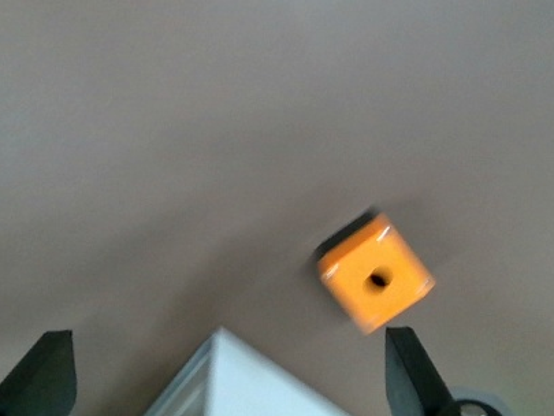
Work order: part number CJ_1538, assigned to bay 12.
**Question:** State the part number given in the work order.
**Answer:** The part number in the work order is CJ_1538.

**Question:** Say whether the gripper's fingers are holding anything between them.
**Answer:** No, the gripper's fingers aren't holding anything.

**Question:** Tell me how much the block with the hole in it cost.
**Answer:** Can't tell from the photo.

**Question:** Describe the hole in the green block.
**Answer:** The block is orange; its hole is round and dark.

**Question:** how far sideways is the cube at pixel <375, 278> from the tool tip
[inches]
**Answer:** 4.7 in right

